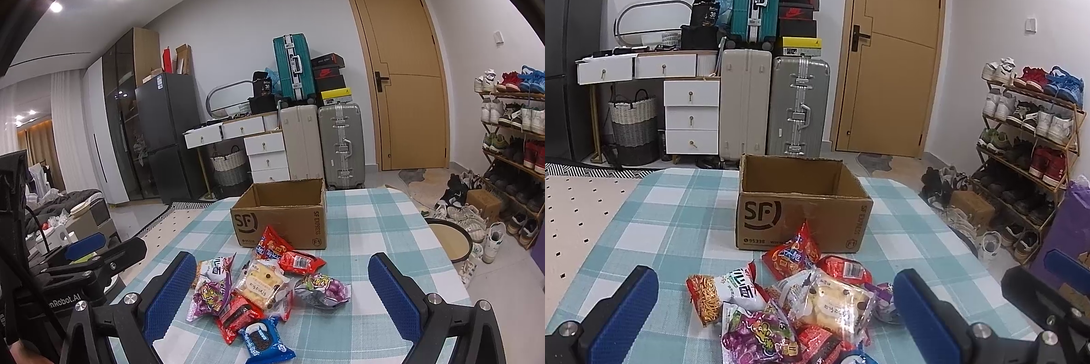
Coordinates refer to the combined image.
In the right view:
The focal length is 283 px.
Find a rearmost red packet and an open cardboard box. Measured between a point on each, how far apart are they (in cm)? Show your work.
Rearmost red packet: pixel (791, 254), depth ≈ 44.5 cm
Open cardboard box: pixel (802, 204), depth ≈ 48.7 cm
Gap in the image plane ≈ 8.2 cm
Depth gap = 48.7 − 44.5 = 4.2 cm
Distance = √(gap in the image plane² + depth gap²) = √(8.2² + 4.2²) = 9.2 cm
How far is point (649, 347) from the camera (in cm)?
30.5
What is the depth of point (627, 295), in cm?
8.3
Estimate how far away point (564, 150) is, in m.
1.92
